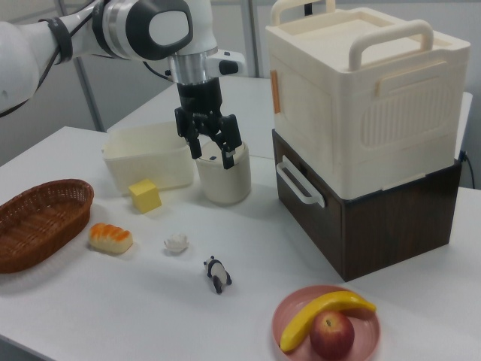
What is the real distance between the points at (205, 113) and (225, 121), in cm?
5.0
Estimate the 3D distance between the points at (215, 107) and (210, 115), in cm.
1.6
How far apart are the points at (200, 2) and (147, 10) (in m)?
0.103
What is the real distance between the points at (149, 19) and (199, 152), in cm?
31.5
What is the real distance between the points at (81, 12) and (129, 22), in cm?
11.9
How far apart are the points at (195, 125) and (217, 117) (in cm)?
5.6
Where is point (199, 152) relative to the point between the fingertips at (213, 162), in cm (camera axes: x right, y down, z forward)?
-2.9, -2.1, 2.7
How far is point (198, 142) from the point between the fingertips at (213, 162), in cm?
5.3
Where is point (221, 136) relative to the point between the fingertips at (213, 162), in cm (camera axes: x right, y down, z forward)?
1.8, -4.4, -5.8
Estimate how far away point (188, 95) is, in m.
0.784
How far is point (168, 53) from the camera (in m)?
0.699
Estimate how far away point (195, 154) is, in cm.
90.1
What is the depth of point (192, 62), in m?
0.747
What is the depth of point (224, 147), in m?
0.818
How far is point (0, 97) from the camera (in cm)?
53.1
